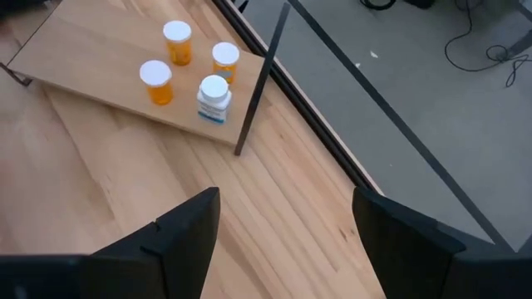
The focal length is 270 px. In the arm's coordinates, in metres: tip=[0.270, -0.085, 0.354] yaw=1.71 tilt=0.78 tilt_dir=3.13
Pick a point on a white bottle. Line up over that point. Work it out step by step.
White bottle: pixel (213, 92)
Going straight down, the gripper lands at: (235, 249)
Error right in the picture: about -0.049 m
Error up in the picture: about 0.209 m
Picture right, in the arm's axes = (cos(yaw), sin(yaw)) = (cos(1.71), sin(1.71)) = (-0.139, 0.990)
Picture up, in the arm's axes = (-sin(yaw), cos(yaw)) = (-0.990, -0.139)
Move = error right * picture right + error up * picture up = -0.049 * (-0.139, 0.990) + 0.209 * (-0.990, -0.139) = (-0.200, -0.078) m
Target = tip + move = (0.270, -0.085) + (-0.200, -0.078) = (0.070, -0.163) m
Distance to move = sqrt((-0.200)^2 + (-0.078)^2) = 0.215 m
Lined up before the move (within 0.02 m)? 0.215 >= 0.02, so no
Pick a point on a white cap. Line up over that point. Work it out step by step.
White cap: pixel (155, 73)
Going straight down, the gripper lands at: (235, 249)
Error right in the picture: about -0.139 m
Error up in the picture: about 0.243 m
Picture right, in the arm's axes = (cos(yaw), sin(yaw)) = (cos(1.71), sin(1.71)) = (-0.139, 0.990)
Picture up, in the arm's axes = (-sin(yaw), cos(yaw)) = (-0.990, -0.139)
Move = error right * picture right + error up * picture up = -0.139 * (-0.139, 0.990) + 0.243 * (-0.990, -0.139) = (-0.221, -0.171) m
Target = tip + move = (0.270, -0.085) + (-0.221, -0.171) = (0.049, -0.256) m
Distance to move = sqrt((-0.221)^2 + (-0.171)^2) = 0.279 m
Lined up before the move (within 0.02 m)? 0.279 >= 0.02, so no
